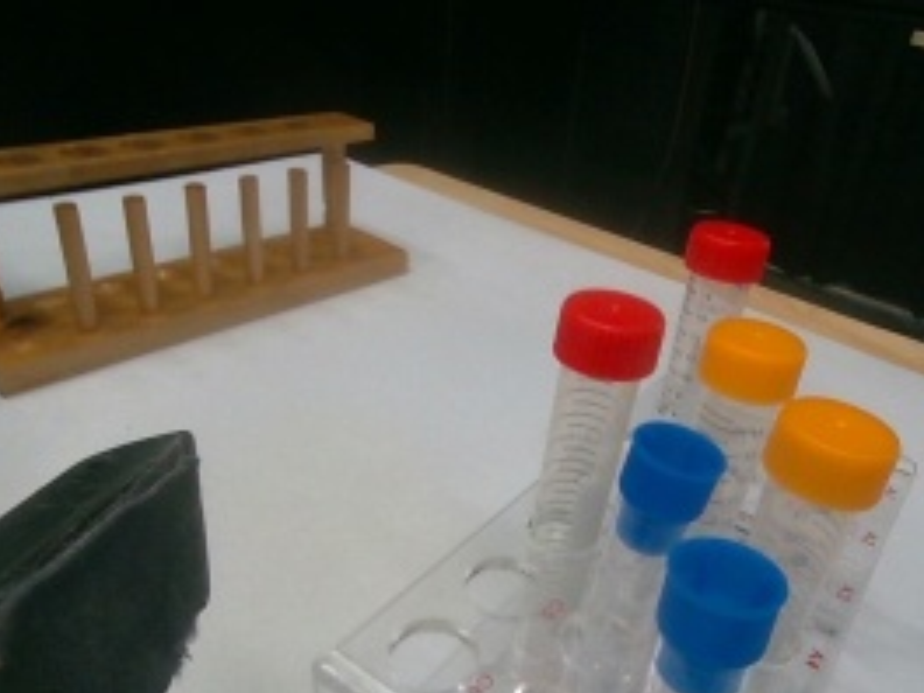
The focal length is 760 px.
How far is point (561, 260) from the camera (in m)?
0.529
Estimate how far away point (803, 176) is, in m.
2.081
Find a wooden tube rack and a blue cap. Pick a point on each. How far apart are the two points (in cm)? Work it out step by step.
Wooden tube rack: at (40, 337), depth: about 34.7 cm
Blue cap: at (726, 586), depth: about 10.2 cm
Difference in the image plane: about 24.7 cm
Depth difference = 34.7 - 10.2 = 24.5 cm
Total distance = sqrt(difference in the image plane^2 + depth difference^2) = sqrt(24.7^2 + 24.5^2) = 34.8 cm
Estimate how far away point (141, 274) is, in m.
0.363
